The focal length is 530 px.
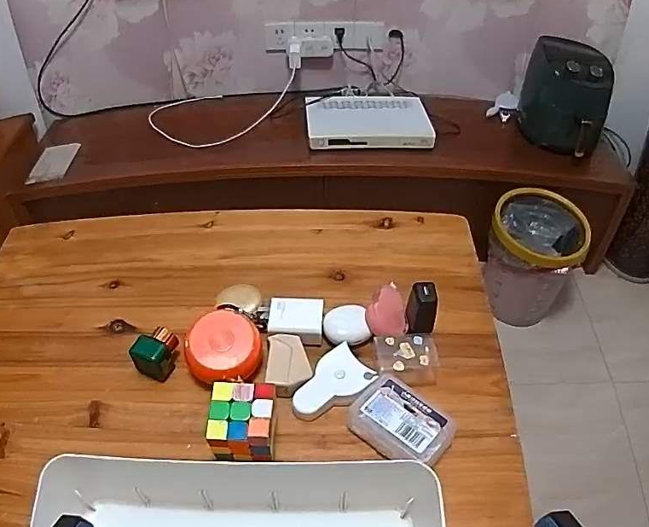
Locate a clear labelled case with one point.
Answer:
[402,419]

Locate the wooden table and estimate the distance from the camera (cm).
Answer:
(55, 312), 57.0 cm

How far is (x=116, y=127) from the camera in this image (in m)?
1.460

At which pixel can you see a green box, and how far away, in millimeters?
(153, 355), 484 millimeters

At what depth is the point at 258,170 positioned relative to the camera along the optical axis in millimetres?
1276

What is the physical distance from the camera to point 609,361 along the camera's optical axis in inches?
50.90

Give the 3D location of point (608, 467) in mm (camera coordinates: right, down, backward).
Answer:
(695, 462, -1069)

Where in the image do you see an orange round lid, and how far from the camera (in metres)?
[225, 346], 0.485 metres

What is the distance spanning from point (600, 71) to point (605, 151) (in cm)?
28.1

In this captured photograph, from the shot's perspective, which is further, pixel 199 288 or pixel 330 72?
pixel 330 72

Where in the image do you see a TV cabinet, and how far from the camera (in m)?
(310,167), 1.271 m

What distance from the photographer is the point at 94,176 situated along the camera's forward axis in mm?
1277

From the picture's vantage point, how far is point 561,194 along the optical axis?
132.3 cm

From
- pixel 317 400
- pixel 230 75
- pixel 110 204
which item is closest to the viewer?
pixel 317 400

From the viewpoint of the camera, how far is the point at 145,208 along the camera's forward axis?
1358 mm

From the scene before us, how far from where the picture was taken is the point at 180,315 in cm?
56.4

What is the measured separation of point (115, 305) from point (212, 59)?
110.0 centimetres

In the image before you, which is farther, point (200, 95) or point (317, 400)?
point (200, 95)

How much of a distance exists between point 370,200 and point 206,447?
99.9cm

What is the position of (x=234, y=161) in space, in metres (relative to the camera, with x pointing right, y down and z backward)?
(-0.221, -0.258, -1.285)

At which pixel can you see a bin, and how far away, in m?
(538, 252), 1.238 m

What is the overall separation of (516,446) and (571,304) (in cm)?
112.5

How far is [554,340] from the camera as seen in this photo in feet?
4.408
